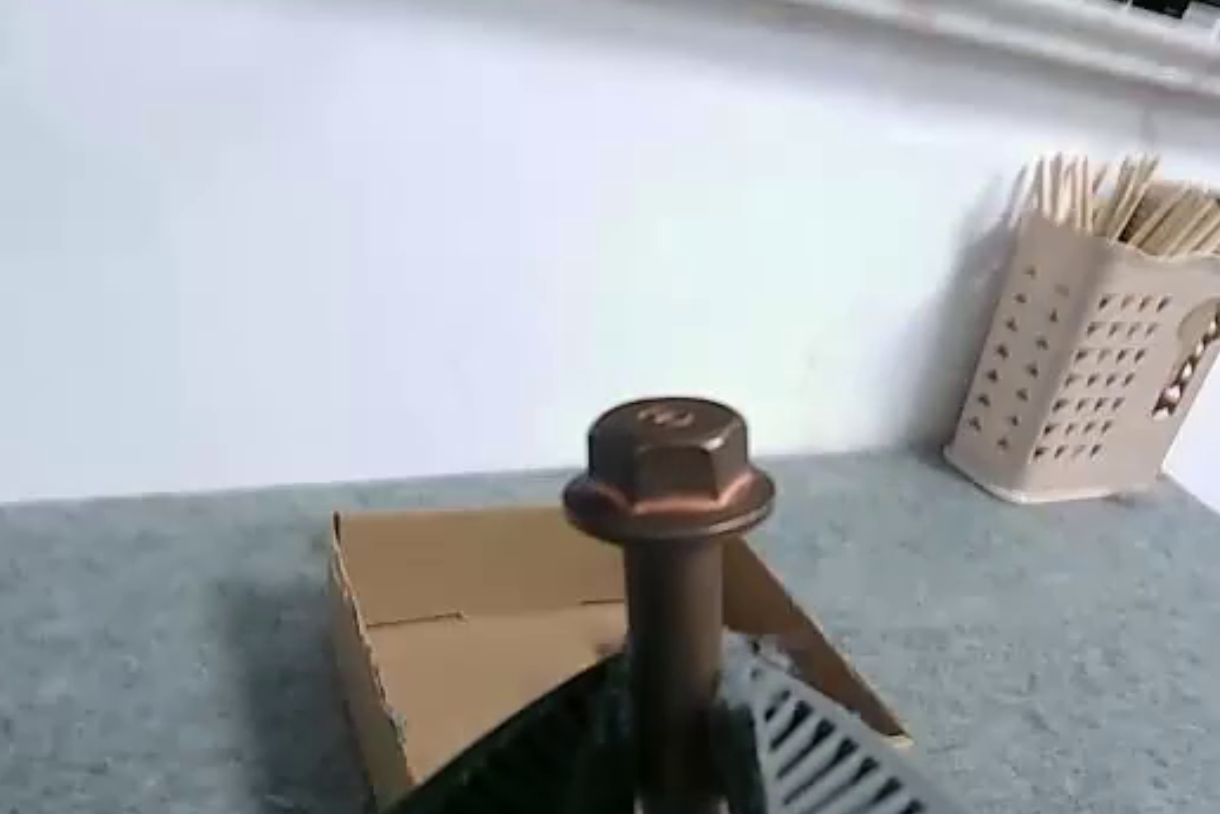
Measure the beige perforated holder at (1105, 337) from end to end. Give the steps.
Actual size ≈ 15.2 cm
Edge pixels: (1056, 500), (1139, 253)
Size in pixels = √((1139 - 1056)² + (500 - 253)²) = 261 px
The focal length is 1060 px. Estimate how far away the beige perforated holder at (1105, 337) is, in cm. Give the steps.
Depth = focal length × actual size / size in pixels = 1060 × 15.2 / 261 = 61.7 cm
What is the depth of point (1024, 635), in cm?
50.2
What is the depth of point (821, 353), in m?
0.590
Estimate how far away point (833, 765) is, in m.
0.102
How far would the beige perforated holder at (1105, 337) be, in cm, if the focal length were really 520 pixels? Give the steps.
Depth = focal length × actual size / size in pixels = 520 × 15.2 / 261 = 30.3 cm
